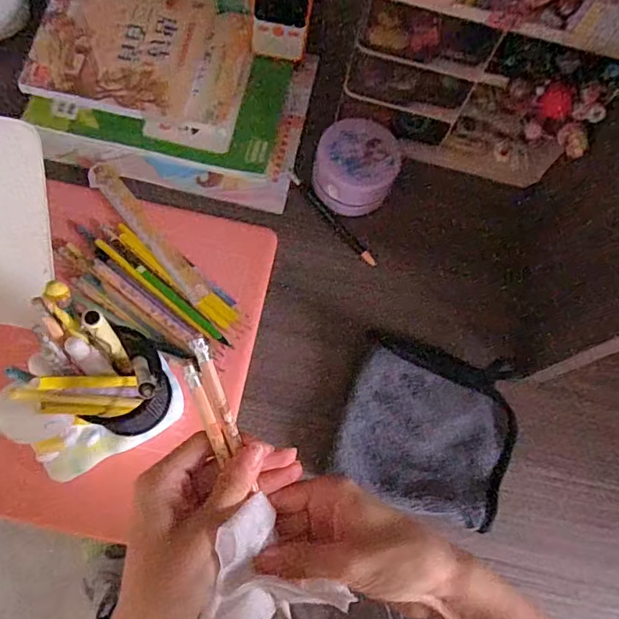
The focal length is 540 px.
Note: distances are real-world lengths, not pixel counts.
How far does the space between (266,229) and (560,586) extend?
1.418 ft

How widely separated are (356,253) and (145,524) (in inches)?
14.77

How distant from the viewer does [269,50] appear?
60.5cm

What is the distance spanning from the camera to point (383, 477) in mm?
471

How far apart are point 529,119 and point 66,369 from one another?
1.522 feet

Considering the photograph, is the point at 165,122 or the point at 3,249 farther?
the point at 165,122

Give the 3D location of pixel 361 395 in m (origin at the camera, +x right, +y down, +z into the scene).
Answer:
(0.048, 0.080, 0.500)

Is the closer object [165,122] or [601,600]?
[601,600]

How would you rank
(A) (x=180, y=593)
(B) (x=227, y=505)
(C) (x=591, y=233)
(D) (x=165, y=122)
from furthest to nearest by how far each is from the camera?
(D) (x=165, y=122)
(C) (x=591, y=233)
(B) (x=227, y=505)
(A) (x=180, y=593)

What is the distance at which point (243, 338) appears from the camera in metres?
0.512

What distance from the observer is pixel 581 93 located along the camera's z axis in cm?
49.7

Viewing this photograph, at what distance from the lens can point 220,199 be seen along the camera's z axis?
568 millimetres

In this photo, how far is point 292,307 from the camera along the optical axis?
0.540 meters

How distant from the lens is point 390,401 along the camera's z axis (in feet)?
1.644

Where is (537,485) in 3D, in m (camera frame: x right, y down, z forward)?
(0.211, 0.164, 0.502)

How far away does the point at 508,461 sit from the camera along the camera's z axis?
49.7 cm

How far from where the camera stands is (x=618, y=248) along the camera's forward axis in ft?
1.551

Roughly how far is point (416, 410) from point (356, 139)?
268mm

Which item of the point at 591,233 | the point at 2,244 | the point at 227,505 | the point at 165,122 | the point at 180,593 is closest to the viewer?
the point at 180,593

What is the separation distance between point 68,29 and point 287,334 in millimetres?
387

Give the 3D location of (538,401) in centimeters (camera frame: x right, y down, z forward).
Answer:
(21.7, 8.8, 52.0)

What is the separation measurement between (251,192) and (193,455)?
35.3cm

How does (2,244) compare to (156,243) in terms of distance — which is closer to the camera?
(2,244)
